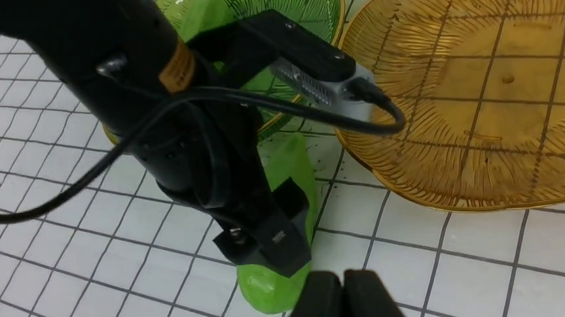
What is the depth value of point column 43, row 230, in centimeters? It's 57.1 centimeters away.
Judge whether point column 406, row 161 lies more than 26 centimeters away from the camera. Yes
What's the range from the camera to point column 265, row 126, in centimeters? It's 45.4 centimeters away.
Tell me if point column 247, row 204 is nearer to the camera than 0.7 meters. Yes
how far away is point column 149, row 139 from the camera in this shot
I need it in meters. Looks like 0.293 meters.
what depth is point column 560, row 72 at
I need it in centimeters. I'd estimate 40.5 centimeters.
